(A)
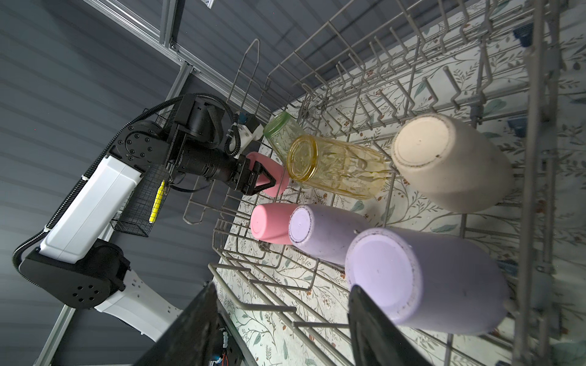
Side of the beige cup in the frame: right.
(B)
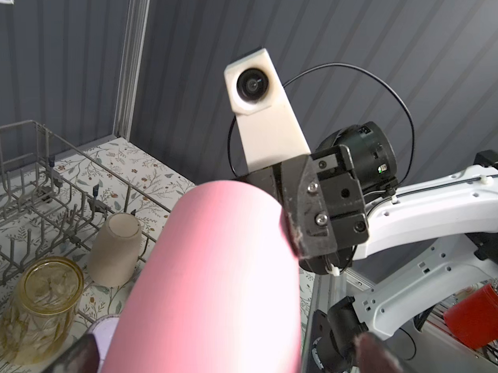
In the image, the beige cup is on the left.
